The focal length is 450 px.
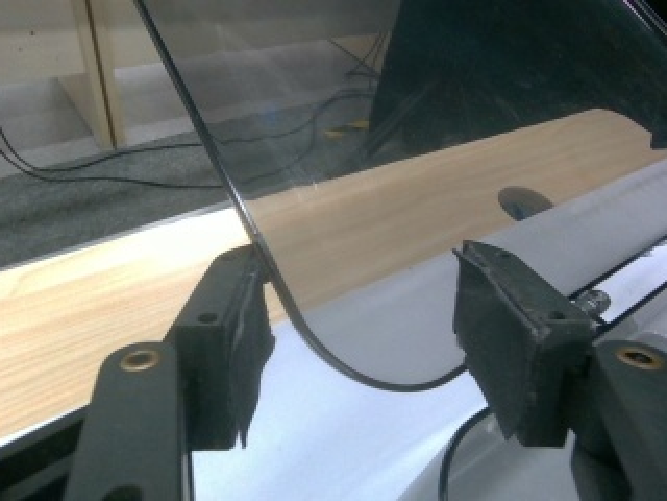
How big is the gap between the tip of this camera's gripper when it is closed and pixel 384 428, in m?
0.099

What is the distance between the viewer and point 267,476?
6.51 inches

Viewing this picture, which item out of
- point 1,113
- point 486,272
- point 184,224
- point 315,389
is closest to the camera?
point 486,272

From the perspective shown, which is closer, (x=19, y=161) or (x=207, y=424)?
(x=207, y=424)

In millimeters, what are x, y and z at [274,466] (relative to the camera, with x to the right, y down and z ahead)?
(-22, 81, 168)

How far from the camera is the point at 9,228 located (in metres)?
1.055

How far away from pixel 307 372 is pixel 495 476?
0.086 meters

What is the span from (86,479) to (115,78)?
53.62 inches

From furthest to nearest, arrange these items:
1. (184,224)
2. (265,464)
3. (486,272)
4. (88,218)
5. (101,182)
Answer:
1. (101,182)
2. (88,218)
3. (184,224)
4. (265,464)
5. (486,272)

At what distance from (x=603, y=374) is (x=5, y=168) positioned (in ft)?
4.831

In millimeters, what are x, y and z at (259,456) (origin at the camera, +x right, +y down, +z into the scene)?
(-28, 78, 170)

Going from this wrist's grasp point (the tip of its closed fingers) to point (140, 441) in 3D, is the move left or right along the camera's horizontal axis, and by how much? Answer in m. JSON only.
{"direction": "left", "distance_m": 0.027}

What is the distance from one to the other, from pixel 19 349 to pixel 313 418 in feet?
0.457

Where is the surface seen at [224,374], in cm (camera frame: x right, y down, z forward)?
(-1.7, 1.9, 6.8)

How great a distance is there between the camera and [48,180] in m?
1.183

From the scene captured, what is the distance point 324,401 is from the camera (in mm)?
190

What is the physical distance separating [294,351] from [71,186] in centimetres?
121.6

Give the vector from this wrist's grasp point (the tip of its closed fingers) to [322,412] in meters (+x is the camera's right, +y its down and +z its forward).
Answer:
(-0.010, 0.059, 0.072)

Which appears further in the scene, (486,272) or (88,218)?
(88,218)

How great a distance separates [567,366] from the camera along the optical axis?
0.230 feet

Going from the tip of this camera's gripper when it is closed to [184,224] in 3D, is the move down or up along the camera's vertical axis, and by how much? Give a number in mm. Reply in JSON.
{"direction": "up", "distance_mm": 24}

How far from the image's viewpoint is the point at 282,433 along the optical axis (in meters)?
0.177

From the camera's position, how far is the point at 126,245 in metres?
0.256

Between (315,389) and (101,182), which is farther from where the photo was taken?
(101,182)

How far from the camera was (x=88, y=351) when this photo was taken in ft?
0.681

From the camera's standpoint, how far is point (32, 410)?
18.6 cm

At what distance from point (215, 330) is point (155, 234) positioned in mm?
220
